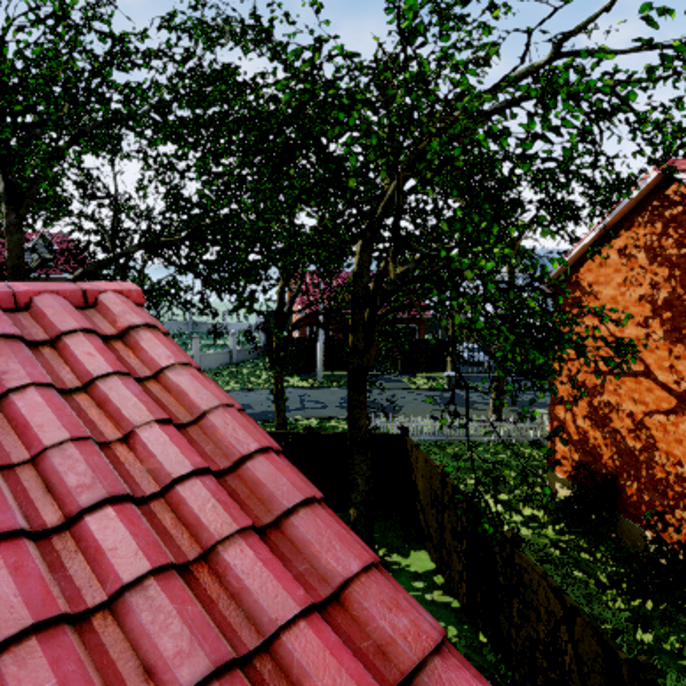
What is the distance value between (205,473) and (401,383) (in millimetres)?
35273

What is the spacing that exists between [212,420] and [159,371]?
601mm

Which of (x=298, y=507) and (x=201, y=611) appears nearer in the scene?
(x=201, y=611)

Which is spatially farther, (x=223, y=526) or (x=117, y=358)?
(x=117, y=358)

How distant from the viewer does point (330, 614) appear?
121 inches

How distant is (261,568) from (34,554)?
3.55ft

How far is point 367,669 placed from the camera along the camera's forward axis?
9.48 ft

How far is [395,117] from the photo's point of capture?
6950 millimetres

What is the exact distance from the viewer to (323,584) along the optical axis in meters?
3.16

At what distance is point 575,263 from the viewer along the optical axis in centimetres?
1857

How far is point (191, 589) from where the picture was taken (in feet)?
8.95

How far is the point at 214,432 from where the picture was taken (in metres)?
3.65

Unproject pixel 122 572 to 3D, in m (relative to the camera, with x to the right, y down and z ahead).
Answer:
(-0.99, 1.01, 2.50)

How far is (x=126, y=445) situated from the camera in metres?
3.22

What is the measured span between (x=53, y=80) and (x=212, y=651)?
11.6 meters

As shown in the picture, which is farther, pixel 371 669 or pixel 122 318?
pixel 122 318

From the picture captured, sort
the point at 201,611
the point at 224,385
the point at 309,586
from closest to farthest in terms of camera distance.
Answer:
1. the point at 201,611
2. the point at 309,586
3. the point at 224,385

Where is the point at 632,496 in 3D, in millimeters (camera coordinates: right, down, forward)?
(7343, 3879, 16585)

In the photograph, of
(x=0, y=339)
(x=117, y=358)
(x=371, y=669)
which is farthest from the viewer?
(x=117, y=358)

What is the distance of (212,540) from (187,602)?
0.38m

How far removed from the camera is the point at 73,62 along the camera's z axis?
30.9 ft

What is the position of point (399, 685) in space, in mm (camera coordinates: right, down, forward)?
(232, 1611, 2951)

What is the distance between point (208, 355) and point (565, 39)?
108 ft
